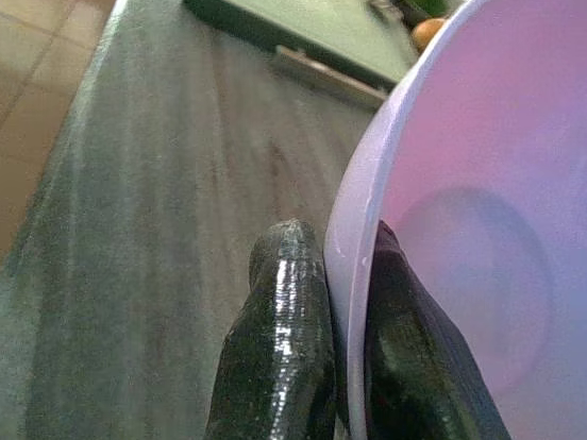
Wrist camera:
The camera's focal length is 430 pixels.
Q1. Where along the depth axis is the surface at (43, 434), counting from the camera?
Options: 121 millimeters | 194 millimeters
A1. 121 millimeters

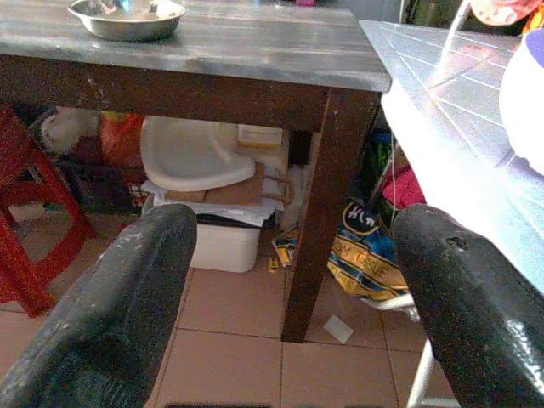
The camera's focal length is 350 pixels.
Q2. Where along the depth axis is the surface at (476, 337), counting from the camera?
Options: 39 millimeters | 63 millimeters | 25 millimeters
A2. 63 millimeters

